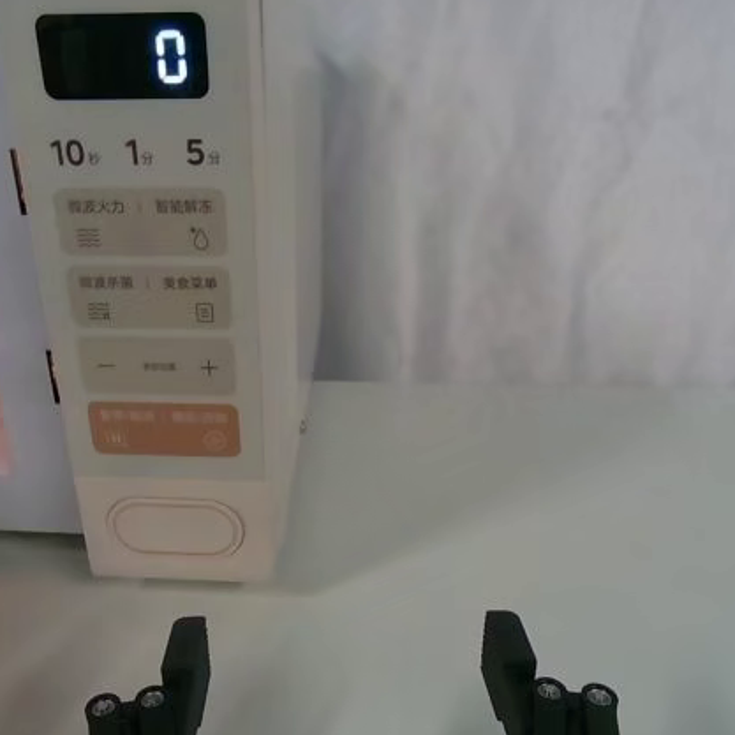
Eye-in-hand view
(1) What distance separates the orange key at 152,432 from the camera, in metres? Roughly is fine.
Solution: 0.27
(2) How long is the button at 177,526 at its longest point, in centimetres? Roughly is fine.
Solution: 6
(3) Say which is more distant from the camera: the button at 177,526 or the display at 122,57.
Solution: button
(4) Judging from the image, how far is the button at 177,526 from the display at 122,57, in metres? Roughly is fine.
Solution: 0.18
